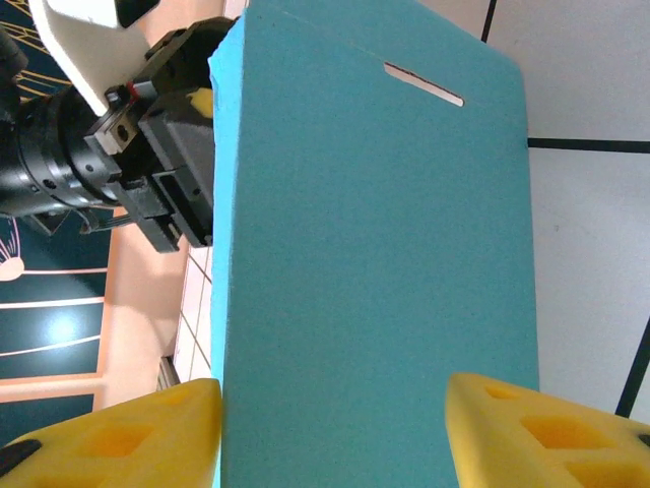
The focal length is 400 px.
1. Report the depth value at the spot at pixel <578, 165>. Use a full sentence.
In camera coordinates, the spot at pixel <578, 165> has a depth of 6.0 inches.
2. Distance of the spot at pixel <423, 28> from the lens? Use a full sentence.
The camera sees the spot at pixel <423, 28> at a depth of 5.4 inches.
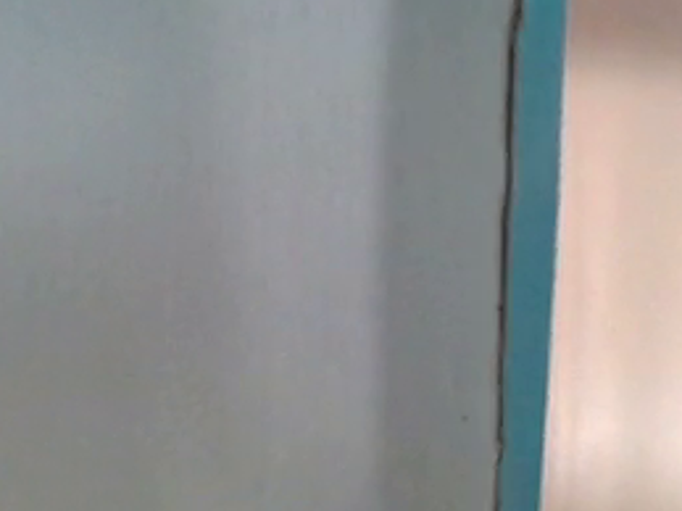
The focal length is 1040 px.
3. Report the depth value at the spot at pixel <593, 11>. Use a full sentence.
In camera coordinates, the spot at pixel <593, 11> has a depth of 17.0 inches.
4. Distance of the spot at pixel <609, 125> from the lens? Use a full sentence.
The camera sees the spot at pixel <609, 125> at a depth of 17.2 inches.
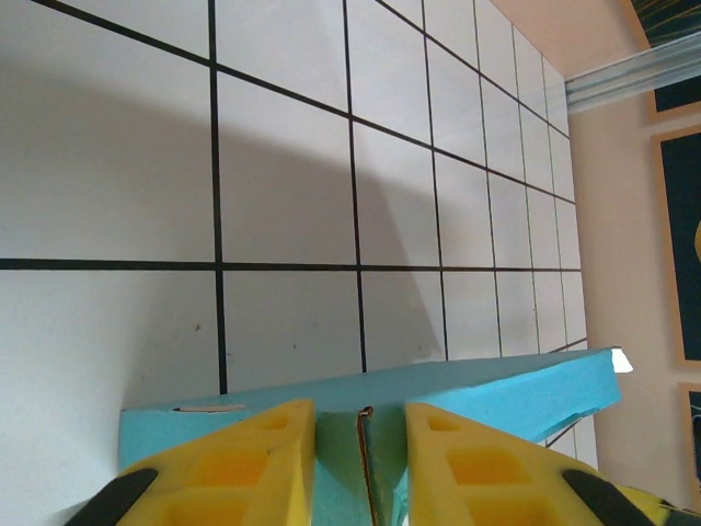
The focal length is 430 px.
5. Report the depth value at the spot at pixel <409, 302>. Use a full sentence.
In camera coordinates, the spot at pixel <409, 302> has a depth of 12.5 inches.
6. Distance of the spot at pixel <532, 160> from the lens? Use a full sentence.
The camera sees the spot at pixel <532, 160> at a depth of 20.8 inches.
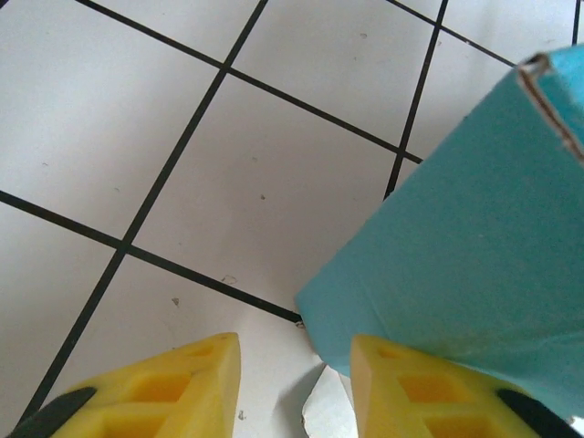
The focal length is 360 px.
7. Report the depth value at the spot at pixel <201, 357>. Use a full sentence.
In camera coordinates, the spot at pixel <201, 357> has a depth of 3.1 inches.
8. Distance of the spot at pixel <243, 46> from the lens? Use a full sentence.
The camera sees the spot at pixel <243, 46> at a depth of 7.3 inches.
